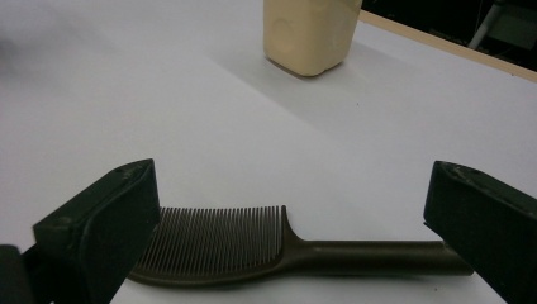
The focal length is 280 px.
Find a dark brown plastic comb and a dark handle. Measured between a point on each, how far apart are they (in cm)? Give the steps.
Dark brown plastic comb: pixel (215, 247), depth ≈ 16.5 cm
Dark handle: pixel (319, 257), depth ≈ 15.6 cm
Offset in the image plane ≈ 6.1 cm
Depth offset = 16.5 − 15.6 = 0.9 cm
Straight-line distance = √(offset in the image plane² + depth offset²) = √(6.1² + 0.9²) = 6.2 cm
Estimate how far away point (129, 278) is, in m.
0.155
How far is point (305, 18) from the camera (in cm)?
25.1
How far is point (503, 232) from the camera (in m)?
0.065
